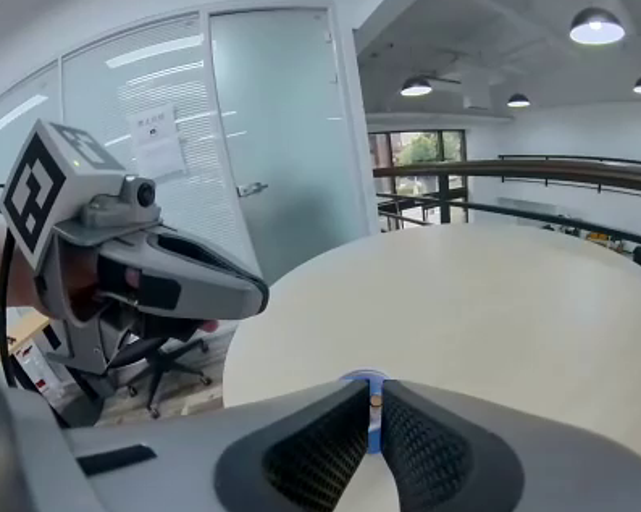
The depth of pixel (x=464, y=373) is 0.28 m.
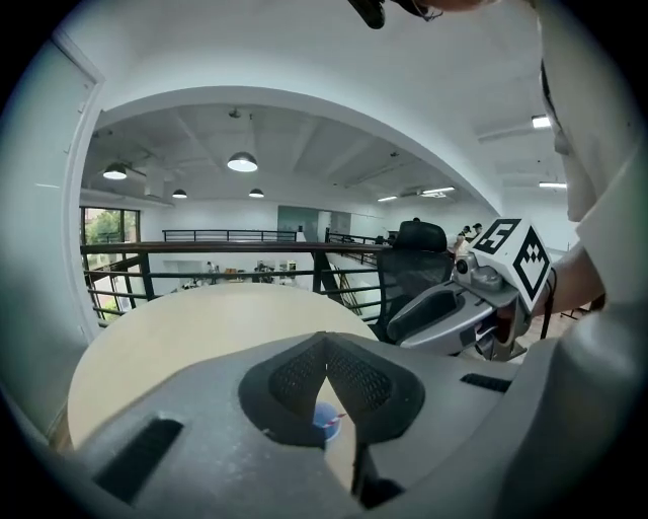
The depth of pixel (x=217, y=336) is 0.42 m.
